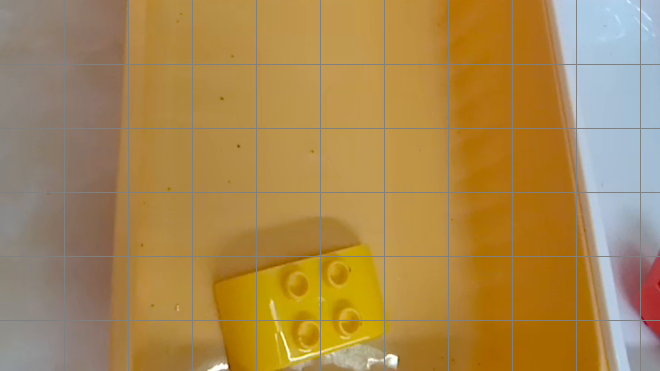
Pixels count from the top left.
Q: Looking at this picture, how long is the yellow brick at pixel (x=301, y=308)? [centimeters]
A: 6.0
